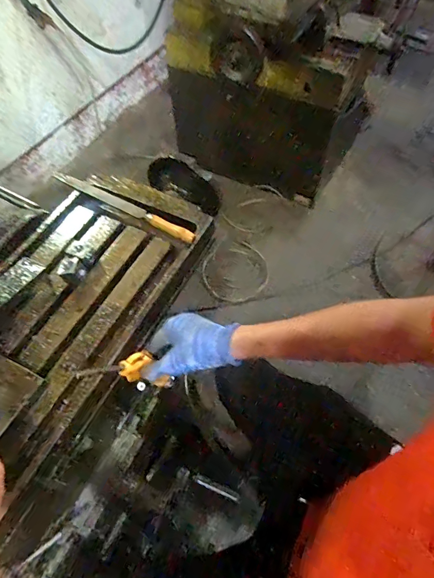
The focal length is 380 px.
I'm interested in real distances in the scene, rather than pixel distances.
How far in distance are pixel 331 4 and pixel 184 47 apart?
62.4 centimetres

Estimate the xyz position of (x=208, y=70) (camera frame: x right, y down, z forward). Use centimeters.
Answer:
(-3.5, -89.6, 156.8)

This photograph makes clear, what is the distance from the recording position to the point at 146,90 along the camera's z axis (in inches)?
94.63

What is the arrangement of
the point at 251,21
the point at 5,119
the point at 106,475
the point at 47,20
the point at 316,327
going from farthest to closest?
the point at 5,119 → the point at 47,20 → the point at 251,21 → the point at 106,475 → the point at 316,327

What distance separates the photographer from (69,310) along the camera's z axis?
52.0 centimetres

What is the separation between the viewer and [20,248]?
1.905 feet

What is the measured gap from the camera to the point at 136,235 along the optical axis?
58.8 cm

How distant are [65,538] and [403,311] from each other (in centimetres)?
52.7

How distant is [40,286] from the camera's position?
534mm

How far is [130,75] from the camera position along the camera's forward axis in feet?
7.069

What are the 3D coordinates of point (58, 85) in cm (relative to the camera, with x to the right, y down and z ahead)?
(-74.4, -95.2, 178.8)

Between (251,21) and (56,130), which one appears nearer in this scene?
(251,21)

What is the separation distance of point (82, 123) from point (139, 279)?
5.923 feet

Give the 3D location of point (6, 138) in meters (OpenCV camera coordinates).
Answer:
(-0.925, -0.666, 1.683)

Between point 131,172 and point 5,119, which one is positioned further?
point 131,172

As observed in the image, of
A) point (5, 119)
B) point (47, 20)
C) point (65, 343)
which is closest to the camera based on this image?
point (65, 343)

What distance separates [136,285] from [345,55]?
1.157 m

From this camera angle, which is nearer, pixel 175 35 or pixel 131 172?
pixel 175 35

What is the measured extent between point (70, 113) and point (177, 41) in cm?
70.7

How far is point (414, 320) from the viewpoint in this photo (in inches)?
15.82

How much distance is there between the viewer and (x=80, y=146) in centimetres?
208.5

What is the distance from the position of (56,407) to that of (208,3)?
149.2 cm

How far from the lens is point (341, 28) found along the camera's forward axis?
1.312 meters
